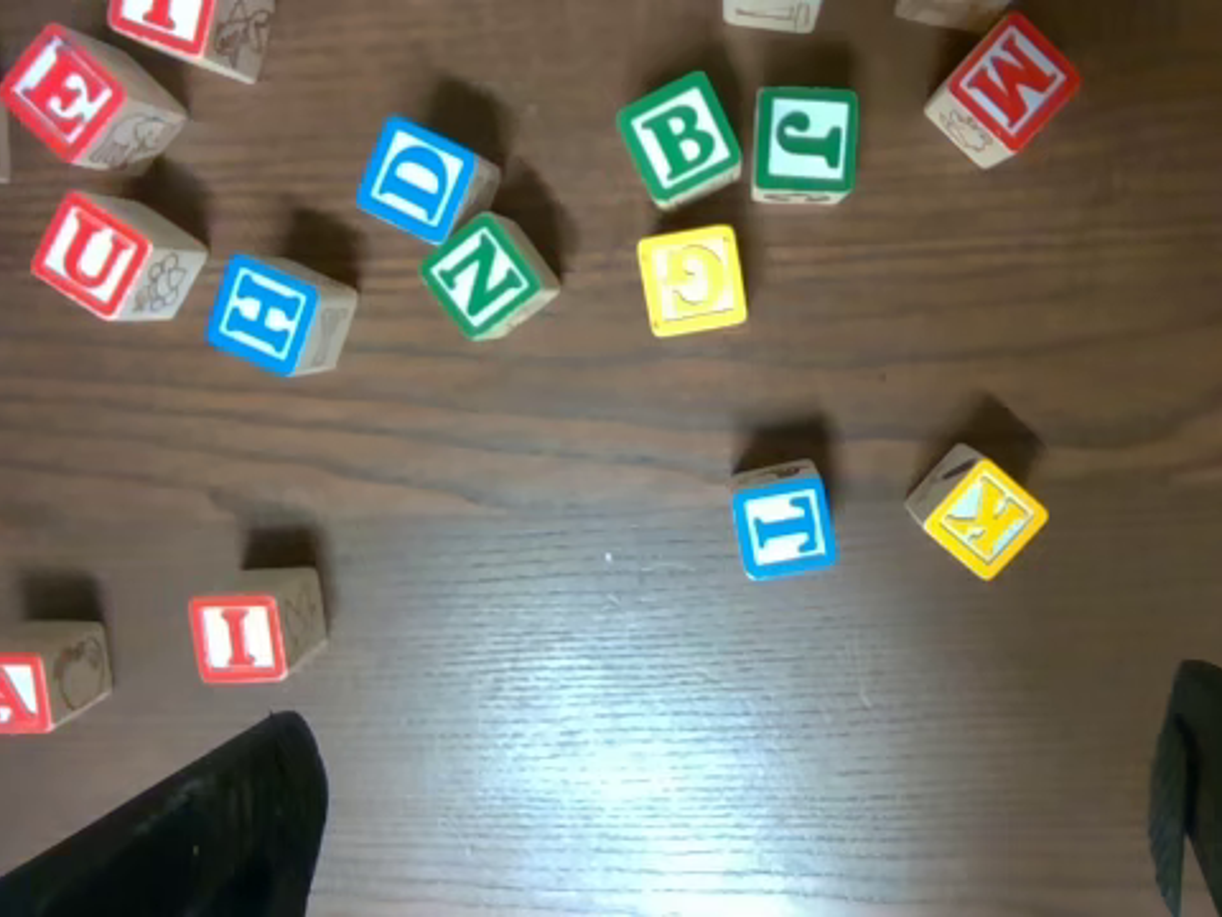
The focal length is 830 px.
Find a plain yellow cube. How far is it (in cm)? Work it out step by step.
Location: (686, 258)
Edges: (644, 289), (742, 273)
Span in pixels = √((742 - 644)² + (289 - 273)²) = 99 px
Physical span ≈ 3.1 cm
Distance = focal length · physical span / span in pixels = 830 · 3.1 / 99 = 26.0 cm
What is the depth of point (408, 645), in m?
0.311
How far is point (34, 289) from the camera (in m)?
0.289
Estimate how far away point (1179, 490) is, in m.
0.296
